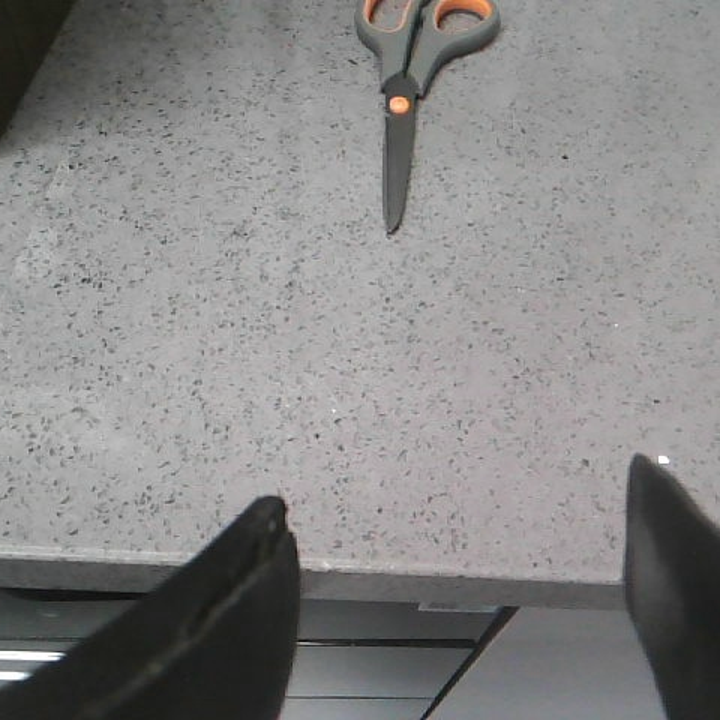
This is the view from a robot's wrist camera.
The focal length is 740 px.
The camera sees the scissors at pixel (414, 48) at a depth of 16 inches.
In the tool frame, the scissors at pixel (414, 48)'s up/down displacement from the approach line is 3 inches up.
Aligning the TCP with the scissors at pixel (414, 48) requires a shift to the left.
